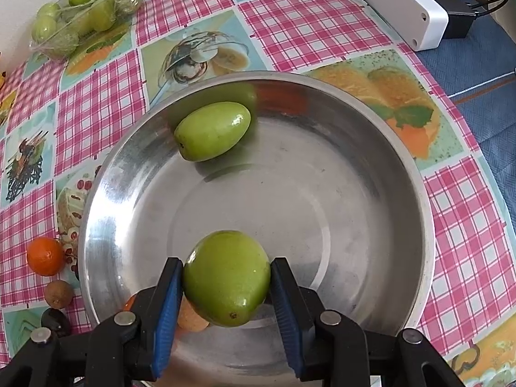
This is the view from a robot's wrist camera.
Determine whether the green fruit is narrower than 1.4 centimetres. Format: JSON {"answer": false}
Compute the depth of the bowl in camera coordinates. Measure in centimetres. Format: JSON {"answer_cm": 12.8}
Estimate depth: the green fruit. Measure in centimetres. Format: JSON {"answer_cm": 10.0}
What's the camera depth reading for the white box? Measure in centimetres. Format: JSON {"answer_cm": 17.9}
